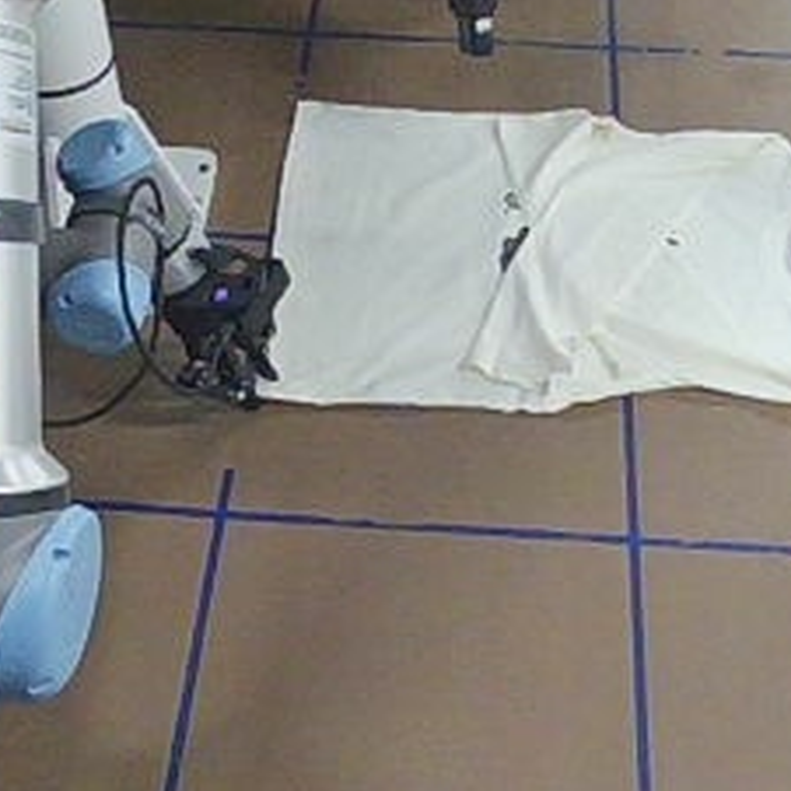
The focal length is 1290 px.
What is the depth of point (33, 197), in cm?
71.0
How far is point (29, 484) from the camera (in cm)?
71.5
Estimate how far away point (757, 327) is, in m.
1.394
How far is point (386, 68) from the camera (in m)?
1.672
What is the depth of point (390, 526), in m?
1.242
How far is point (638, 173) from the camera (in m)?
1.544
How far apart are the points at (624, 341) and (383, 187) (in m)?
0.364
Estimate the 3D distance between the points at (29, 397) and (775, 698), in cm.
71.3
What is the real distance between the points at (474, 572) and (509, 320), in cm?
33.0
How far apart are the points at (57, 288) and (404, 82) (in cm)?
79.3
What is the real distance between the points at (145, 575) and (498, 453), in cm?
37.0
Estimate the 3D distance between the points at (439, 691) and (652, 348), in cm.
46.8
